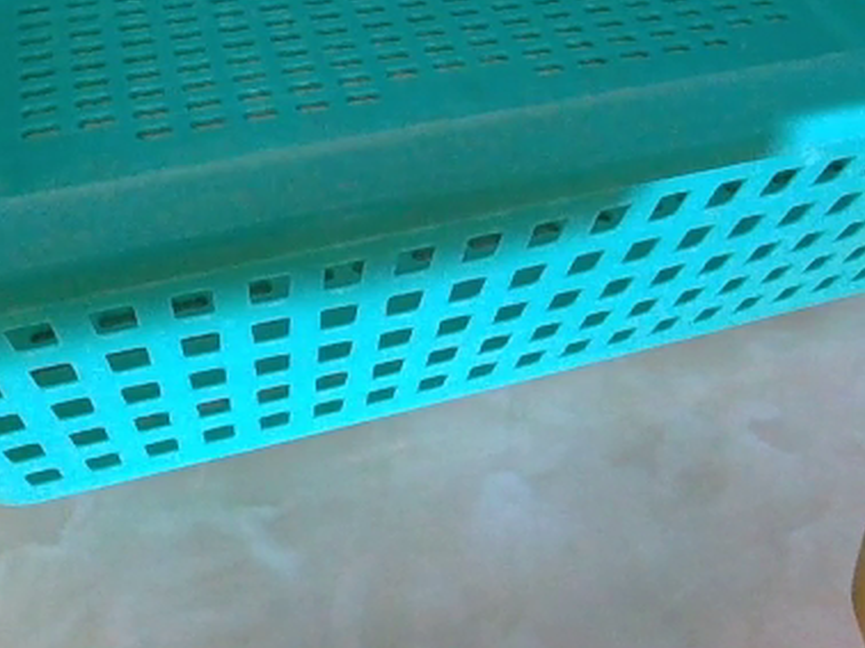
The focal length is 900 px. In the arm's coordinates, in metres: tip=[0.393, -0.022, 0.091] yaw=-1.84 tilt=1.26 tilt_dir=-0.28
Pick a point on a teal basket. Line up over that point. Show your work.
Teal basket: at (250, 230)
Spot straight below the gripper: below the image
Offset right in the image ≈ -0.018 m
Offset up in the image ≈ 0.023 m
Image right, in the arm's axes = (cos(yaw), sin(yaw)) = (cos(-1.84), sin(-1.84)) = (-0.266, -0.964)
Image up, in the arm's axes = (-sin(yaw), cos(yaw)) = (0.964, -0.266)
Move = offset right × image right + offset up × image up = -0.018 × (-0.266, -0.964) + 0.023 × (0.964, -0.266) = (0.027, 0.011) m
Target = tip + move = (0.393, -0.022) + (0.027, 0.011) = (0.420, -0.011) m
Length of the move = √(0.027² + 0.011²) = 0.029 m
Lined up to begin with (within 0.02 m)? 0.029 ≥ 0.02, so no
